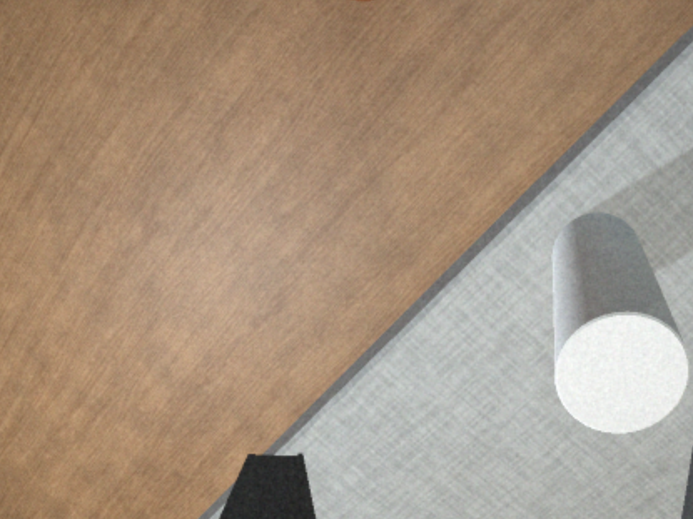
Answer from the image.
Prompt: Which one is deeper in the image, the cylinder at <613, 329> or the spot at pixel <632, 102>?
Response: spot at pixel <632, 102>

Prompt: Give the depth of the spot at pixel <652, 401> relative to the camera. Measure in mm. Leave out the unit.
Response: 135

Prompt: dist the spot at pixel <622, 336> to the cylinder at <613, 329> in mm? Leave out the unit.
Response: 2

